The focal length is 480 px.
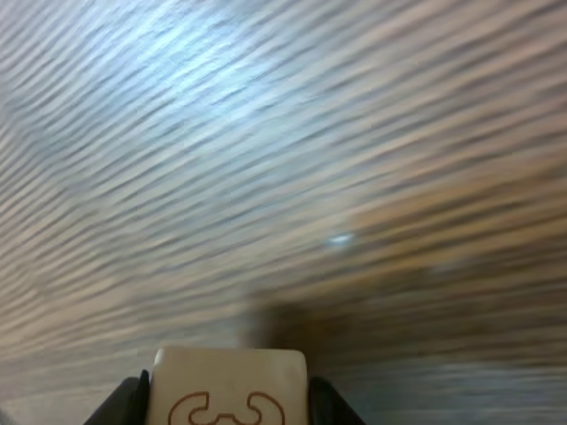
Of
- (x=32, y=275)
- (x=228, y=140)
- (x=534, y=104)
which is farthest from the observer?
(x=32, y=275)

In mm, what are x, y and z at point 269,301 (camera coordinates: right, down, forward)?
(-3, 20, 106)

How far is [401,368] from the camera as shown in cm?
9.8

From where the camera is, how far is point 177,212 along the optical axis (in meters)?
0.106

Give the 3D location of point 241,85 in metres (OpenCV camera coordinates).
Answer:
(-0.008, -0.023, 0.087)

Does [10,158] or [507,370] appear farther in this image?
[10,158]

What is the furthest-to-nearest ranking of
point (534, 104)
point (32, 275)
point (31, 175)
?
point (32, 275), point (31, 175), point (534, 104)

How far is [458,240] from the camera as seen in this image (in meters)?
0.083

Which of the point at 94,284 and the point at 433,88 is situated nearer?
the point at 433,88

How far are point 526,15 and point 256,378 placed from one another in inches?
2.76

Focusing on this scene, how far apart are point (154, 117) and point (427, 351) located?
0.072 metres

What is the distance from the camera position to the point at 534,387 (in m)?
0.088

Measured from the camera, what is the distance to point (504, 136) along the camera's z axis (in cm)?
7.4

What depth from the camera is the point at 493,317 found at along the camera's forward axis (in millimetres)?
86

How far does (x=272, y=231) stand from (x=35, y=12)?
71 millimetres

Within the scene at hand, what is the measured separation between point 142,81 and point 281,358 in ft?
0.204

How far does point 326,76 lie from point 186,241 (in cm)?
5.0

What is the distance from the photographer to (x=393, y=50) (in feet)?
0.244

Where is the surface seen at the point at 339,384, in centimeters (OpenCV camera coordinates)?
(1.2, 3.9, 10.7)

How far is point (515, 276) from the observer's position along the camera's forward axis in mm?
81

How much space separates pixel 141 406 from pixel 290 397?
2.7 cm

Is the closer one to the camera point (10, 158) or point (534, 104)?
point (534, 104)

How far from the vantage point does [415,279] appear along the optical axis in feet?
0.291
